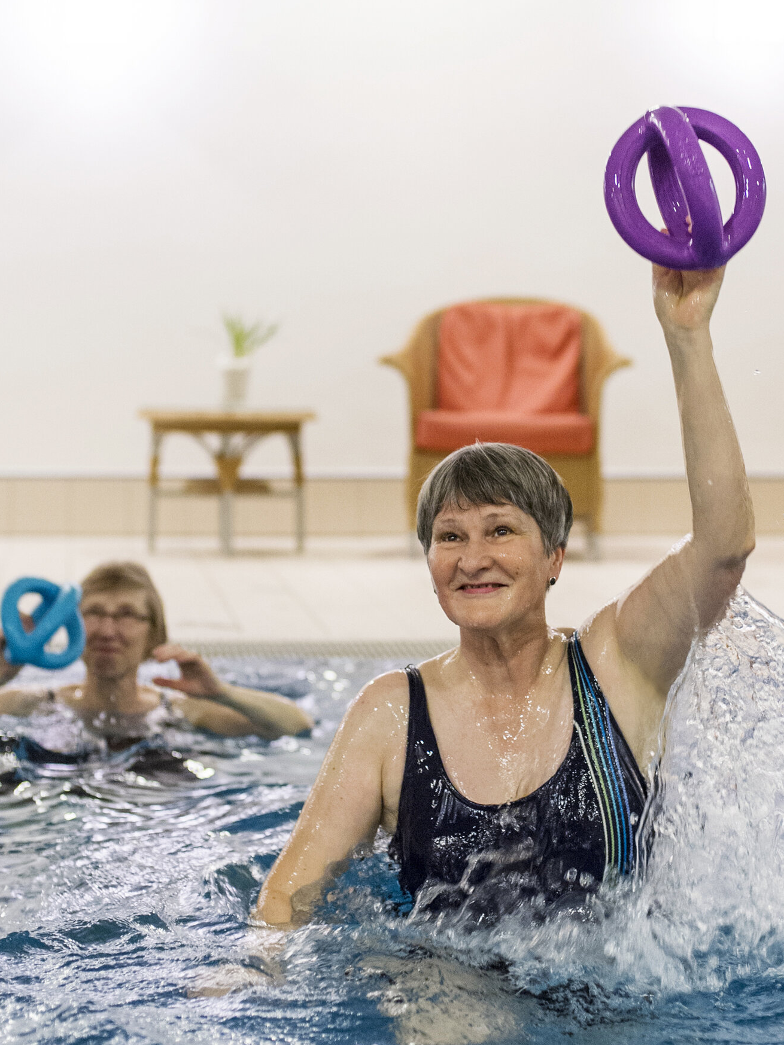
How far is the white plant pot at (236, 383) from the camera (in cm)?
798.4
